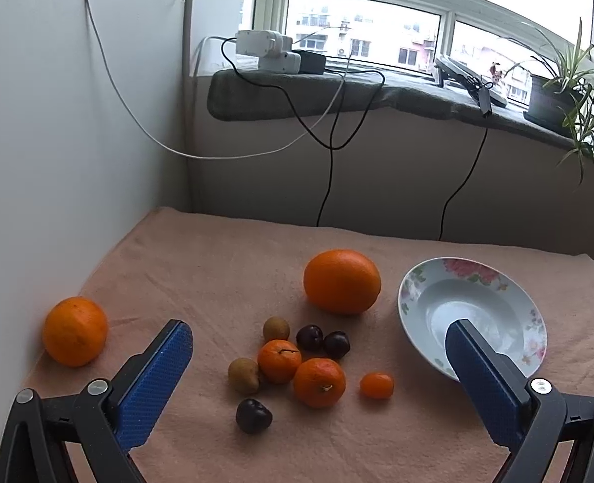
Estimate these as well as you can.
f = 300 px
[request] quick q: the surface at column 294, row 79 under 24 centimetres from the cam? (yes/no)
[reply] No.
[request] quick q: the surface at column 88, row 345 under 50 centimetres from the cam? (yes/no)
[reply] Yes.
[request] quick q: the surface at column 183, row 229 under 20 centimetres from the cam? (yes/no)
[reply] No.
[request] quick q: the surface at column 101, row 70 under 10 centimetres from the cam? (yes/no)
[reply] No.
